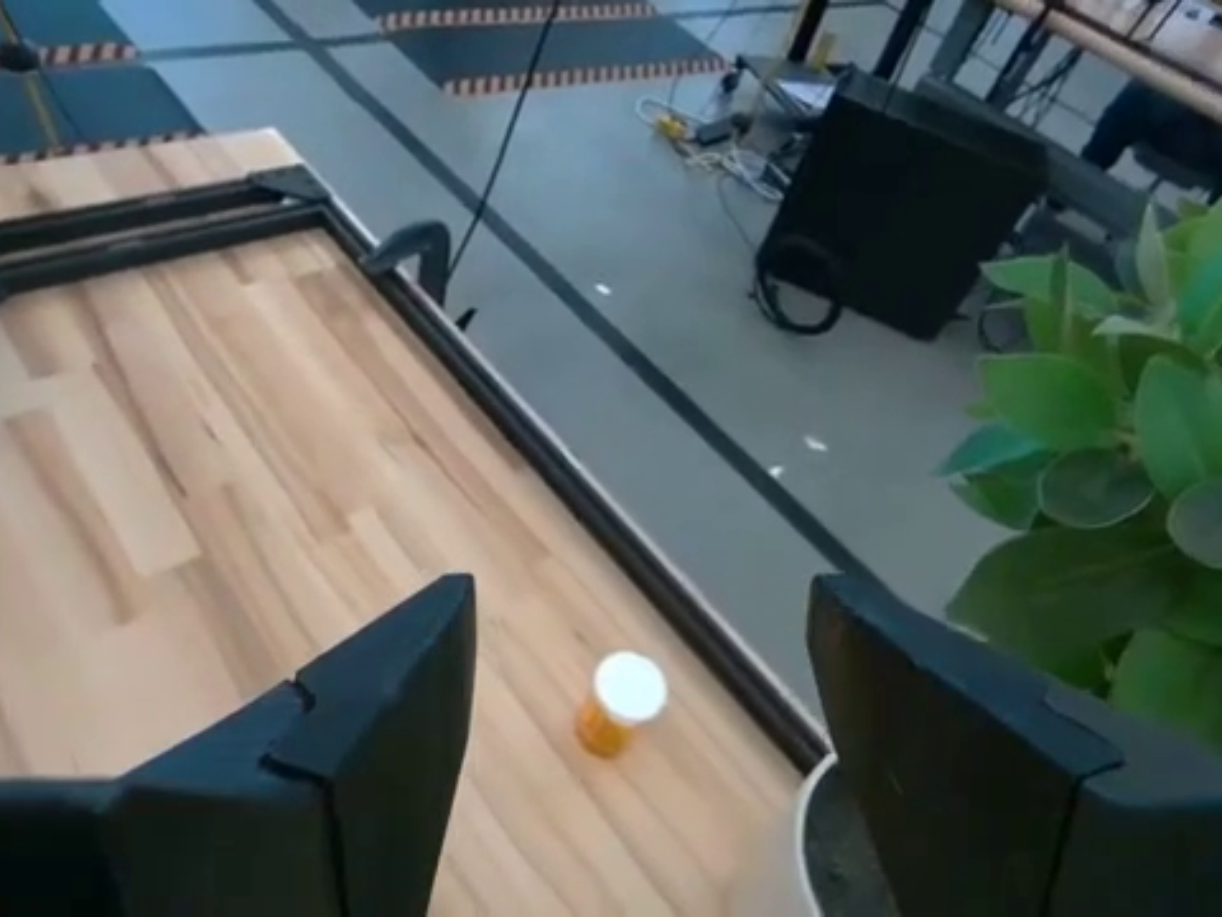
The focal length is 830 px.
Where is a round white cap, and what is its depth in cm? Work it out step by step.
Pixel: (627, 683)
Opposite edges: (594, 689), (665, 689)
Apparent size = 665 − 594 = 71 px
True size ≈ 4.4 cm
Distance from the camera = focal length × true size ÷ apparent size = 830 × 4.4 ÷ 71 = 51.4 cm
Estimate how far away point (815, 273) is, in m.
2.412
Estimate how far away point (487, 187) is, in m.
2.560
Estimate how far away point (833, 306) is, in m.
2.398
